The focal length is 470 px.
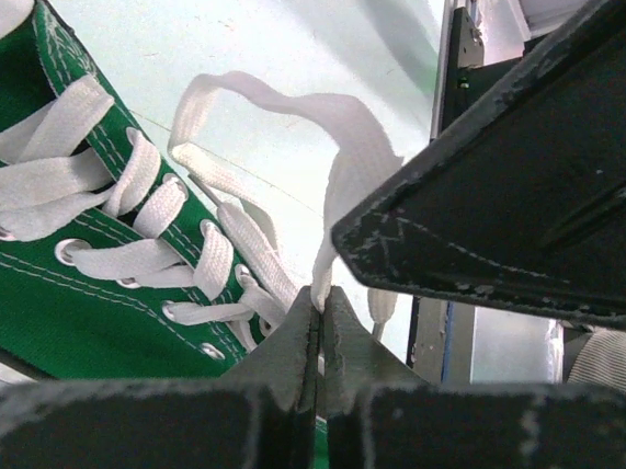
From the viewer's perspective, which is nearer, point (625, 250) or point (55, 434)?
point (55, 434)

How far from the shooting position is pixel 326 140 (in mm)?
302

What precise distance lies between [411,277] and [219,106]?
0.593 feet

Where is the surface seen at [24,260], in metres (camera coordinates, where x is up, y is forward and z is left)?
(-0.007, 0.127, 0.076)

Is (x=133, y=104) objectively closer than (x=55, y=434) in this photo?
No

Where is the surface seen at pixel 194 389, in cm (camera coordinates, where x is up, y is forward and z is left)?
(-1.1, 3.4, 0.8)

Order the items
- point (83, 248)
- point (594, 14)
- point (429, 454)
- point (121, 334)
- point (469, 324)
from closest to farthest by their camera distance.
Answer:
point (429, 454)
point (594, 14)
point (83, 248)
point (121, 334)
point (469, 324)

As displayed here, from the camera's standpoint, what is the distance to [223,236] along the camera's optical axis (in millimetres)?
147

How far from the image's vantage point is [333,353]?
89 mm

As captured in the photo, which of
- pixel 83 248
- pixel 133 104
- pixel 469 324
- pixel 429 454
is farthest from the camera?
pixel 469 324

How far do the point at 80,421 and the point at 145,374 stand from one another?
0.451ft

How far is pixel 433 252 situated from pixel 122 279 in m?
0.097

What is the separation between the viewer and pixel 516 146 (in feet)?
0.231

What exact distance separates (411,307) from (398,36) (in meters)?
0.225

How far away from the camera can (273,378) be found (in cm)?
7.7

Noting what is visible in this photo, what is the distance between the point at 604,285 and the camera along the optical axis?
2.69 inches

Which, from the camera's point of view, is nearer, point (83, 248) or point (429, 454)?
point (429, 454)

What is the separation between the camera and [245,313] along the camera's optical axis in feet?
0.494

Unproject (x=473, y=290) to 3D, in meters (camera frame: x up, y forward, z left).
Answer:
(-0.009, 0.076, -0.026)

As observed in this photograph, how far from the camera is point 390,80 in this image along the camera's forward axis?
0.376 m

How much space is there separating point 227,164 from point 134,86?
0.185ft

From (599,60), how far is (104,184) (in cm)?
11.8

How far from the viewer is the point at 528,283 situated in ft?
0.239
